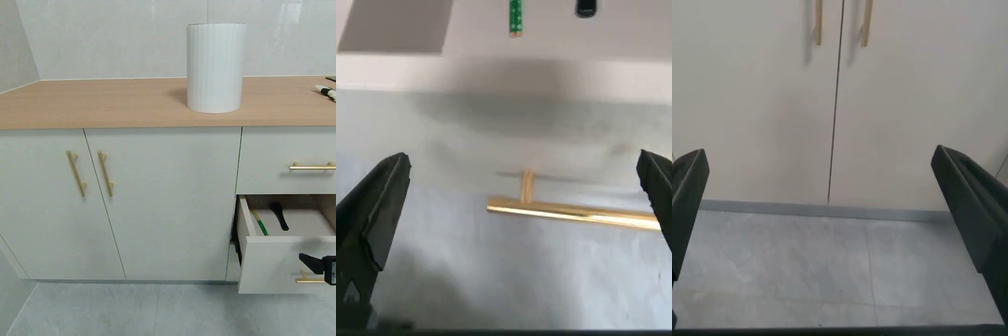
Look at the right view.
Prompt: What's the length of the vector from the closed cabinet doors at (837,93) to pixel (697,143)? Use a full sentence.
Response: The real-world distance between the closed cabinet doors at (837,93) and pixel (697,143) is approximately 14.5 inches.

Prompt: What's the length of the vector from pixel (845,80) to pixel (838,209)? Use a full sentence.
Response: The real-world distance between pixel (845,80) and pixel (838,209) is approximately 17.9 inches.

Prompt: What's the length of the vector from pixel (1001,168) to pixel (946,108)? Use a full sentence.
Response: The real-world distance between pixel (1001,168) and pixel (946,108) is approximately 9.7 inches.

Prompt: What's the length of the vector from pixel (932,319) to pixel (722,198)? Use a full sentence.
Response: The real-world distance between pixel (932,319) and pixel (722,198) is approximately 25.4 inches.

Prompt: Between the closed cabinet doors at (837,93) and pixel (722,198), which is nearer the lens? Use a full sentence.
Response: From the camera's viewpoint, the closer of pixel (722,198) and the closed cabinet doors at (837,93) is the closed cabinet doors at (837,93).

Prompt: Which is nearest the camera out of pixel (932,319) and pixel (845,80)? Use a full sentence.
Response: Looking at pixel (932,319) and pixel (845,80), what sits nearer the lens is pixel (845,80).

